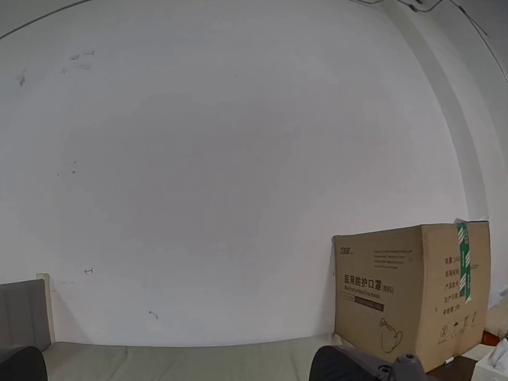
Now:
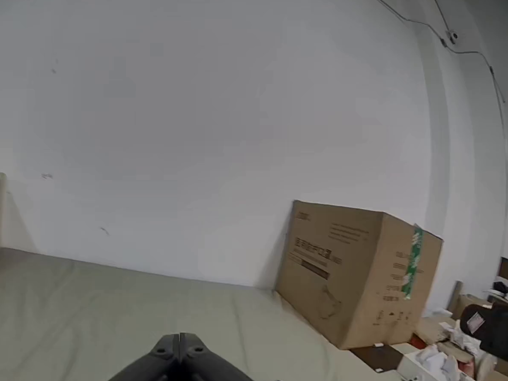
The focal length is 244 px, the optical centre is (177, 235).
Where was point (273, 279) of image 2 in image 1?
[331, 322]
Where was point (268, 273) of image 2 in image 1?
[325, 317]
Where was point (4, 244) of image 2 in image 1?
[59, 338]
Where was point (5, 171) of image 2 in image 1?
[49, 272]
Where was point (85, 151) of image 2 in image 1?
[118, 242]
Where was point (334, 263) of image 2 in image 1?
[386, 293]
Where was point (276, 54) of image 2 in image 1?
[270, 95]
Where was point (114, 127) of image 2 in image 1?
[139, 214]
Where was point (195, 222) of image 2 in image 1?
[238, 287]
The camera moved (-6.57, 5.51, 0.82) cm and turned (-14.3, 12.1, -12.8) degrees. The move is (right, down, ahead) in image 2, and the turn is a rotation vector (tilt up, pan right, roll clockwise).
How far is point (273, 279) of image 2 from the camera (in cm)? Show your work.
In image 1: (331, 322)
Lens distortion: too large to triangulate
Depth by eye ≈ 126.3 cm
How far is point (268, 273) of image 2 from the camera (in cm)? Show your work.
In image 1: (325, 317)
Lens distortion: too large to triangulate
Depth by eye ≈ 125.6 cm
